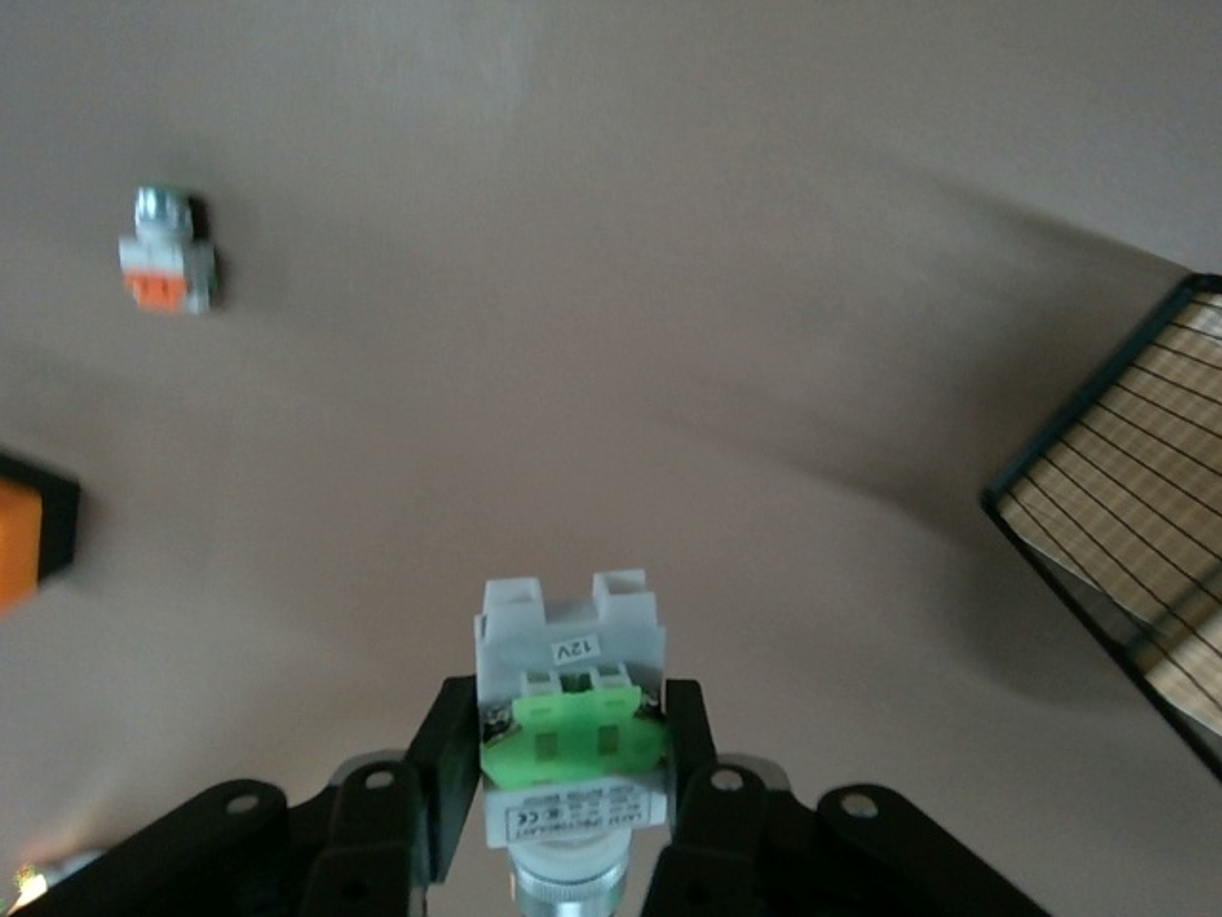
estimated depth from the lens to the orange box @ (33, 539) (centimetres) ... 46.8
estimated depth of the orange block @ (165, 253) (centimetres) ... 39.8
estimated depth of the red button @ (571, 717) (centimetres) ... 14.0
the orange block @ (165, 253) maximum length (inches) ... 2.6
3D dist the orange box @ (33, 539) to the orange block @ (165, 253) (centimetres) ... 21.8
